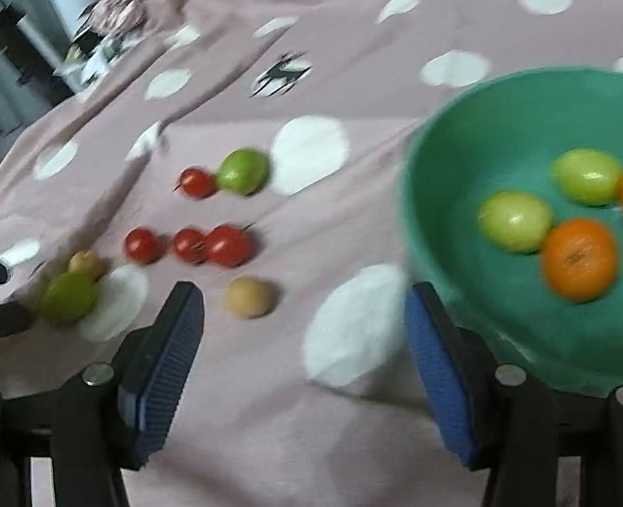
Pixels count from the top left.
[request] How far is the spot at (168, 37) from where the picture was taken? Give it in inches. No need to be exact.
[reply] 25in.
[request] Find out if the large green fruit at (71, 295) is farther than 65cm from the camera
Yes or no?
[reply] No.
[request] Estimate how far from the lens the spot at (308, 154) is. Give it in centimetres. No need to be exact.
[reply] 33cm.
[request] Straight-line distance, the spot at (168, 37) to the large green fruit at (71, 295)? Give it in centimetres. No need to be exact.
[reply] 55cm.
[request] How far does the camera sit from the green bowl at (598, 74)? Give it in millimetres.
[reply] 204mm.
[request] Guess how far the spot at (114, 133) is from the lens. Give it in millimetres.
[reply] 492mm.
